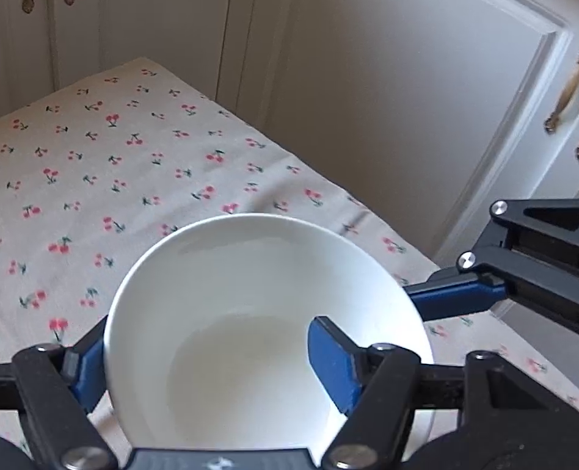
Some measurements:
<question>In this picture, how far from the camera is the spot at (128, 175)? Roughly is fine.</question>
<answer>345 millimetres.</answer>
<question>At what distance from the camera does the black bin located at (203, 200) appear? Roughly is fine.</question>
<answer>Not visible.</answer>
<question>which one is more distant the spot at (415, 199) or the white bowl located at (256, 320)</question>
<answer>The spot at (415, 199).</answer>
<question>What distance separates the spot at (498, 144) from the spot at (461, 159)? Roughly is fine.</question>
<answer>73 millimetres.</answer>
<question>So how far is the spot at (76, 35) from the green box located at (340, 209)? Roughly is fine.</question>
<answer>Green box not visible.</answer>
